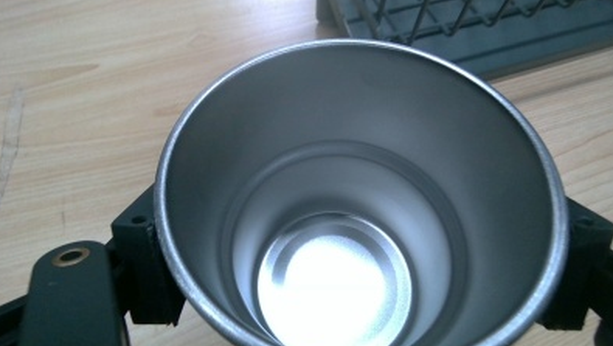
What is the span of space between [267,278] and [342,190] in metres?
0.04

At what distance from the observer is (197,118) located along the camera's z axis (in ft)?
0.26

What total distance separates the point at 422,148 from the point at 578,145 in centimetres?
18.2

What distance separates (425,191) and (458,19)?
16.8 centimetres

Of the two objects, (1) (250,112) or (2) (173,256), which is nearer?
(2) (173,256)

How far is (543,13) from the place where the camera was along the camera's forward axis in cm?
23.4

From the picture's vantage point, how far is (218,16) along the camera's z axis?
25.9 centimetres

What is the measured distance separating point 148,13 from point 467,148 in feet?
0.88

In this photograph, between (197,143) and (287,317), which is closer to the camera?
(197,143)

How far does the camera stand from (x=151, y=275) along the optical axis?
0.07 meters

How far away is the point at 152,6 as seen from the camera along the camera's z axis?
0.26 m

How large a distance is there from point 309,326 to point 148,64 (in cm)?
21.4

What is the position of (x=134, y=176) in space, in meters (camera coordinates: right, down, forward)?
(-0.101, 0.002, 0.197)

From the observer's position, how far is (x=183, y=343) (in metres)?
0.16

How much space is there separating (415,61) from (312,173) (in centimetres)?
4.5

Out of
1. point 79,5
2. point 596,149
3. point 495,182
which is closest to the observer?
point 495,182

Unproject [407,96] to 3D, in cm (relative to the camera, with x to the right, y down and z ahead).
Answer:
(2.7, -2.1, 9.1)

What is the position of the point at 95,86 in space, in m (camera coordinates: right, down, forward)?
(-0.143, -0.059, 0.227)

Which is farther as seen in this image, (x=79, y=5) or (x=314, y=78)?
(x=79, y=5)

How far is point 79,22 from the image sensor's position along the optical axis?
0.834 feet

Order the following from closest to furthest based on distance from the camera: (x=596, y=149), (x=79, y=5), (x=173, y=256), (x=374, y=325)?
(x=173, y=256) → (x=374, y=325) → (x=596, y=149) → (x=79, y=5)

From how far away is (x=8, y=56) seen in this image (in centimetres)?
23.7

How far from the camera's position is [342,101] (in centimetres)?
9.5
